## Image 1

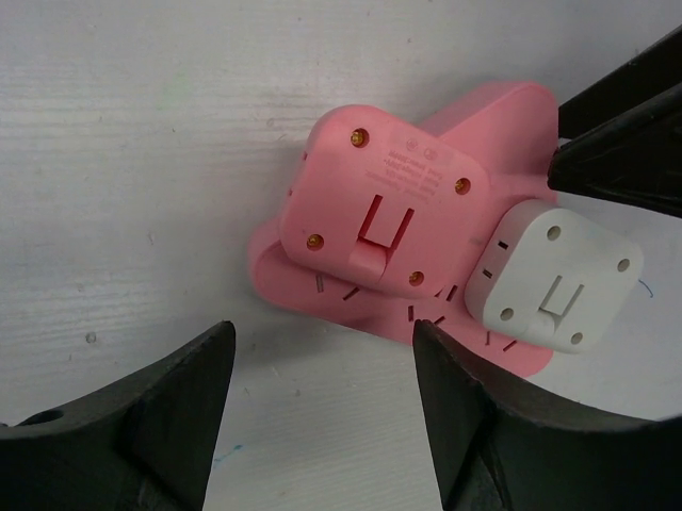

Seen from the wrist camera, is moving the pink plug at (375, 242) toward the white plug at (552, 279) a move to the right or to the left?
right
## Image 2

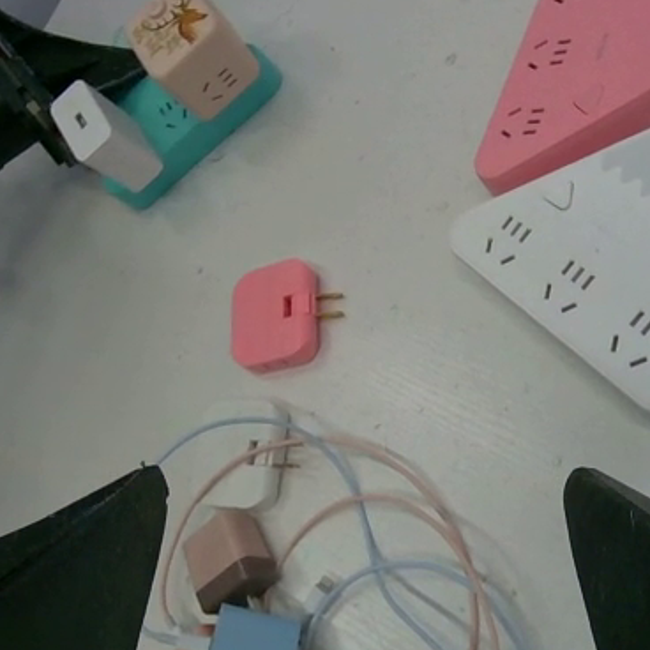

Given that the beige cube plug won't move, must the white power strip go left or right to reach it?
left
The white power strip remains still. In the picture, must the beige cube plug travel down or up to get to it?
down
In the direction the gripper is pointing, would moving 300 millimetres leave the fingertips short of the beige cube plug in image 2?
Yes.
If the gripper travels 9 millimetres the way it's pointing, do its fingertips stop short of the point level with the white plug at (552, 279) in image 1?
Yes.
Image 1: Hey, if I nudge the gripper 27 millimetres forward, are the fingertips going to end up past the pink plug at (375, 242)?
Yes.
